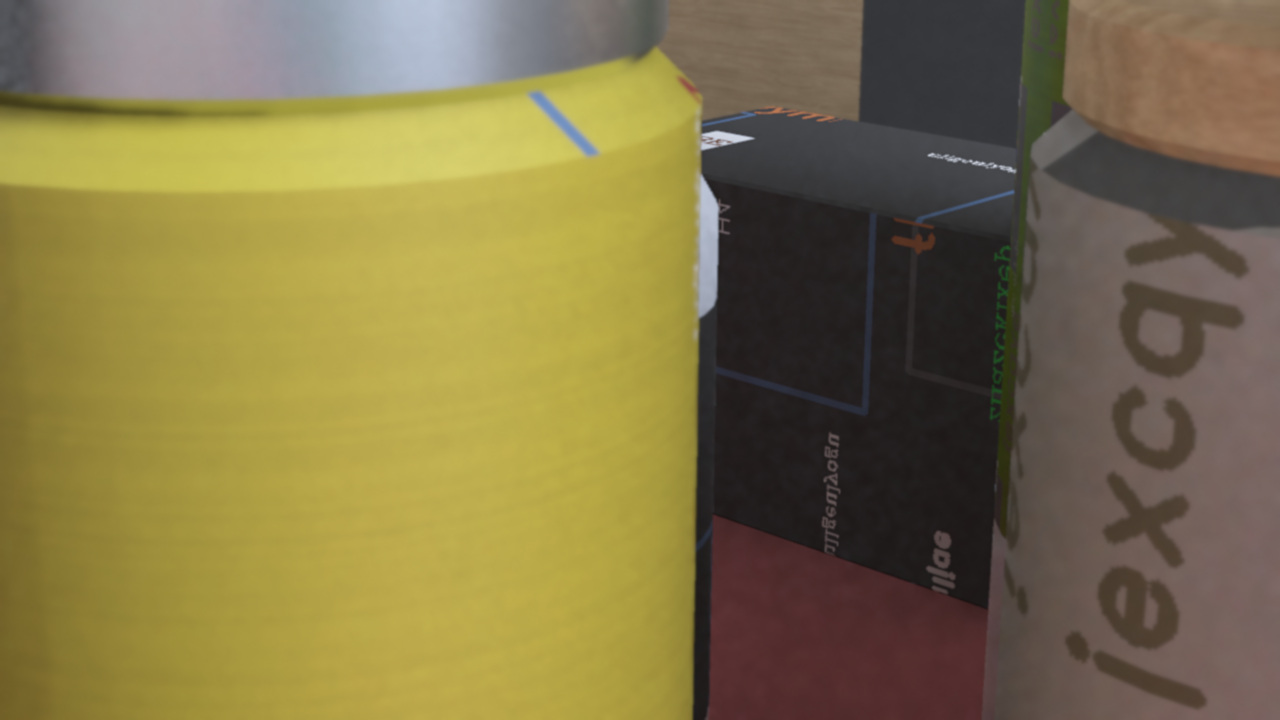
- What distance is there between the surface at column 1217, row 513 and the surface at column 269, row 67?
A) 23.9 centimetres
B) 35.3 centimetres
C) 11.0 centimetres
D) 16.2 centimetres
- C
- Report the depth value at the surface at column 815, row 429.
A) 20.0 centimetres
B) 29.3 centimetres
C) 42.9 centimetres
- C
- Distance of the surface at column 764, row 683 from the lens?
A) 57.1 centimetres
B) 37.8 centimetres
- B
